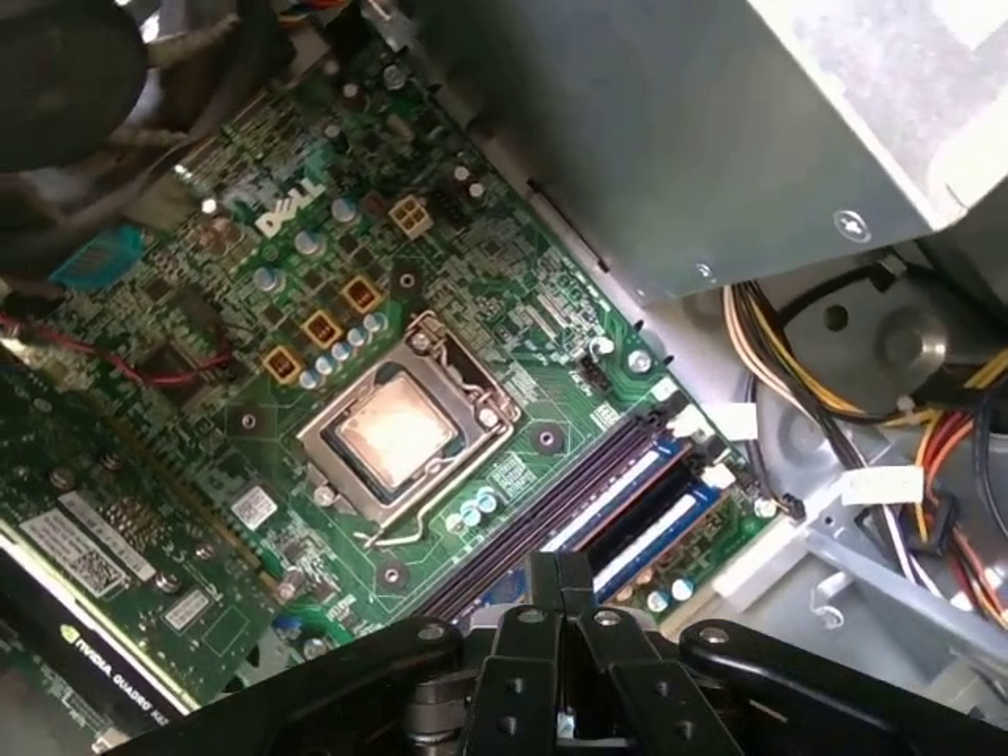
**Camera distance of the green motherboard at (375, 361)? (in centimetres)**
The camera is 21.8 cm from the green motherboard at (375, 361).

**Tell me if the CPU socket is wider than 3 cm. (yes/no)**
Yes

